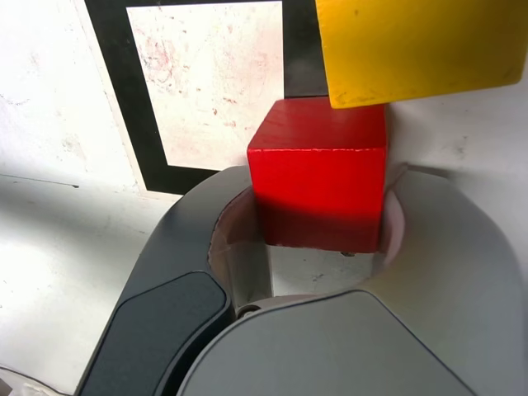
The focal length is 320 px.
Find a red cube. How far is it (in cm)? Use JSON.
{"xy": [318, 177], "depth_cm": 9.5}
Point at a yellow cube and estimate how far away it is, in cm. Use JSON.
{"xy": [412, 45], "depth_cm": 7.1}
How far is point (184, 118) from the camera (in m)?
0.145
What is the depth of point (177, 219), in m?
0.093
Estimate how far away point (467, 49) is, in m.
0.068
